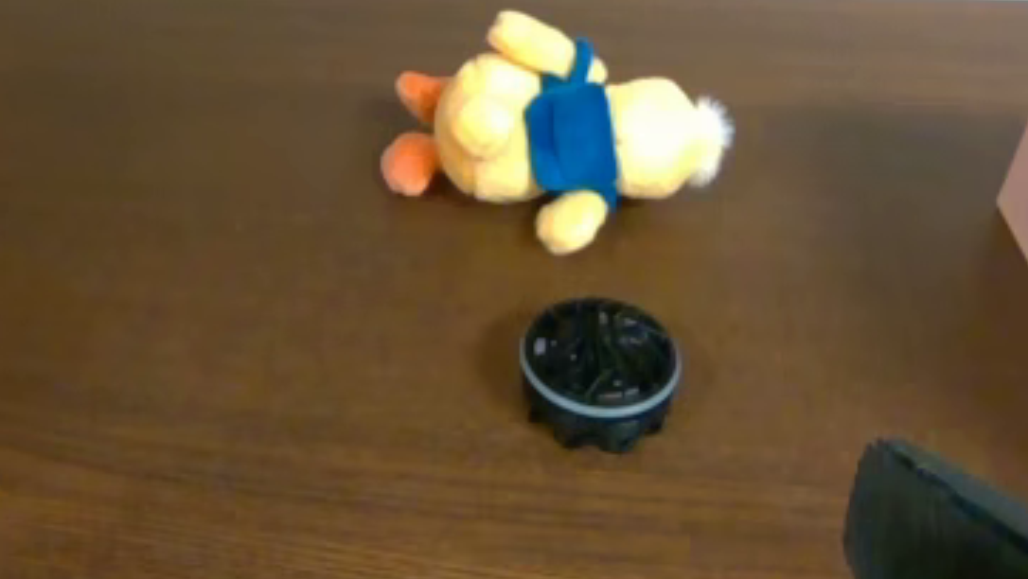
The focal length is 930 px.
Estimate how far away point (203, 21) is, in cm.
58.1
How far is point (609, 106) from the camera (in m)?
0.373
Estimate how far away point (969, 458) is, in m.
0.290
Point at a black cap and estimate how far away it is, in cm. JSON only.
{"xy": [600, 370], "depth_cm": 30.0}
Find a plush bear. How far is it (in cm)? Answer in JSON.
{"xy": [555, 134], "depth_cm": 37.3}
